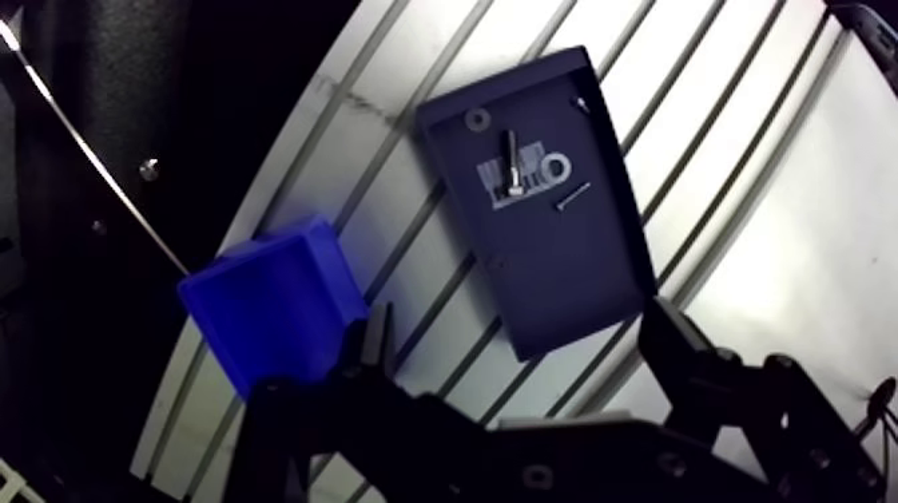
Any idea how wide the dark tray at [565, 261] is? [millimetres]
Just about 126 millimetres.
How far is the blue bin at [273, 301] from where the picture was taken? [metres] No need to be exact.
It's roughly 0.40 metres from the lens.
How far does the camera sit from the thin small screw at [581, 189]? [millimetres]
Maybe 370 millimetres.
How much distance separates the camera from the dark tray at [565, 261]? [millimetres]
It's 392 millimetres away.
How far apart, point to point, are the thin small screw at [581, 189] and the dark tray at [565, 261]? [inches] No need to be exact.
Roughly 2 inches in a straight line.
